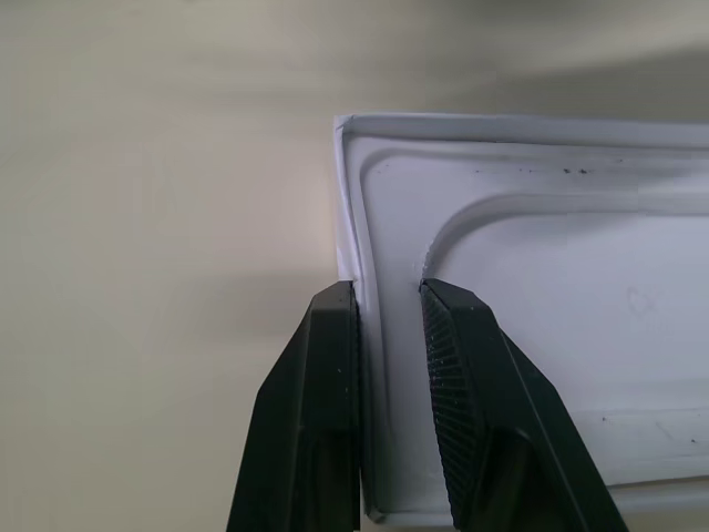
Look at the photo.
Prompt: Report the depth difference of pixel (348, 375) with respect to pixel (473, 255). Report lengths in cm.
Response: approx. -4.4 centimetres

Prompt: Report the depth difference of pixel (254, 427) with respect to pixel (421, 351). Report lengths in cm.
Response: approx. -3.0 centimetres

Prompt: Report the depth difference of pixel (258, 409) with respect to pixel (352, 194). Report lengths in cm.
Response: approx. -3.9 centimetres

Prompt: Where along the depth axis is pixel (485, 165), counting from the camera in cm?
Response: approx. 11.4 centimetres

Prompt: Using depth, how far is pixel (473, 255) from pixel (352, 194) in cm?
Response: approx. 3.4 centimetres

